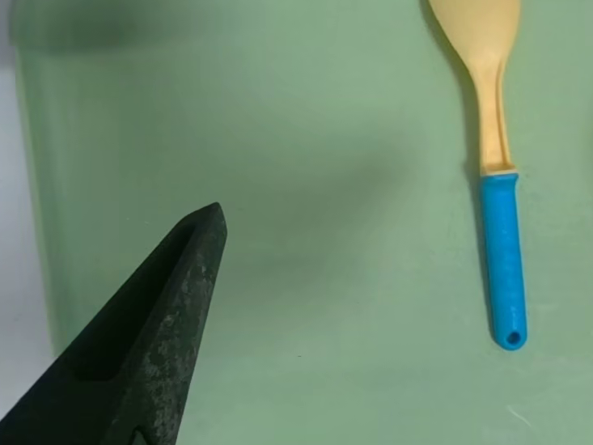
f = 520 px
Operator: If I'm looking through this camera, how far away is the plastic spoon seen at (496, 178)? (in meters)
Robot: 0.212 meters.
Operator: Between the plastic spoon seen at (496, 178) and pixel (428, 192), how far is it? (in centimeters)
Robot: 3.0 centimeters.
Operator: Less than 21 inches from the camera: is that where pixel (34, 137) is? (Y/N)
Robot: Y.
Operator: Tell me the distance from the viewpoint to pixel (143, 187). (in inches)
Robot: 9.6 inches.
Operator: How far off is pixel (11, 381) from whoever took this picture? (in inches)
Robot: 9.8 inches.
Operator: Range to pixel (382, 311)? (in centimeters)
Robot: 22.9 centimeters.
